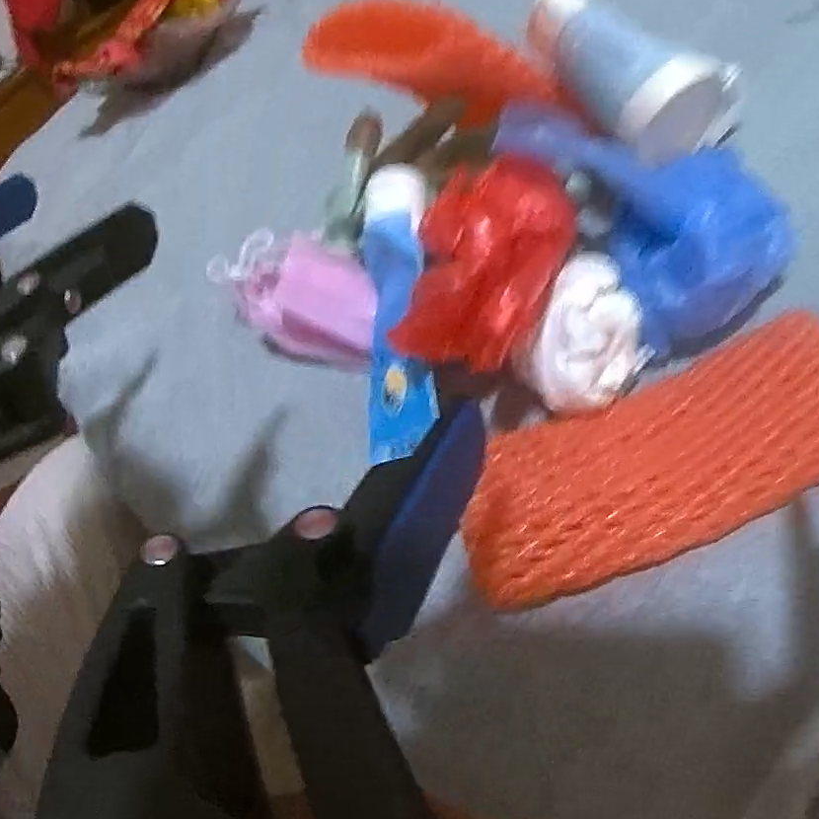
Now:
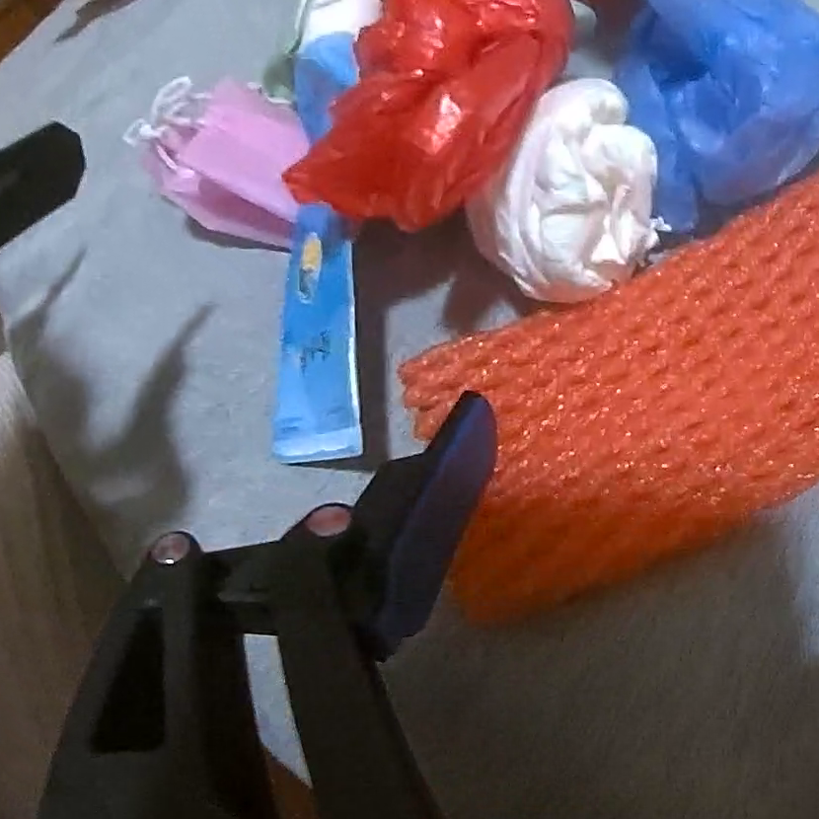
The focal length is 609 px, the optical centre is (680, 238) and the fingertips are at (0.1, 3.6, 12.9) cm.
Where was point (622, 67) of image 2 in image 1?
[611, 235]
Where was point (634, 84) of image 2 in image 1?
[621, 254]
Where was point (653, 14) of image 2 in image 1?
[632, 197]
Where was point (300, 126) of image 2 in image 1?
[367, 279]
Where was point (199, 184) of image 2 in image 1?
[282, 317]
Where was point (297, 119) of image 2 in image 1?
[364, 273]
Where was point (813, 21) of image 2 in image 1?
[751, 193]
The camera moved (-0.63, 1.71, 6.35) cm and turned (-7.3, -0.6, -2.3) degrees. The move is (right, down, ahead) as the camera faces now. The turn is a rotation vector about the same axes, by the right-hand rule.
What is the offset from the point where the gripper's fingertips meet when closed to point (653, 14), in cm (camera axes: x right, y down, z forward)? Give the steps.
Match in image 1: (632, 197)
Lens distortion: too large to triangulate
Depth by eye ≈ 14.8 cm
Right of the camera ≈ -0.7 cm
Down from the camera ≈ -5.7 cm
From the fingertips = (right, down, depth) - fingertips = (-0.7, -5.7, 14.8) - (0.1, 3.6, 12.9) = (-0.8, -9.3, 1.9) cm
Is that point where the fingertips would close? no
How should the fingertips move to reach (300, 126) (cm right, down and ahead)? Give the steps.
Match in image 1: (367, 279)
Lens distortion: too large to triangulate
Depth by eye ≈ 17.1 cm
Right of the camera ≈ -12.6 cm
Down from the camera ≈ -3.7 cm
From the fingertips = (right, down, depth) - fingertips = (-12.6, -3.7, 17.1) - (0.1, 3.6, 12.9) = (-12.7, -7.3, 4.2) cm
Is that point where the fingertips would close? no
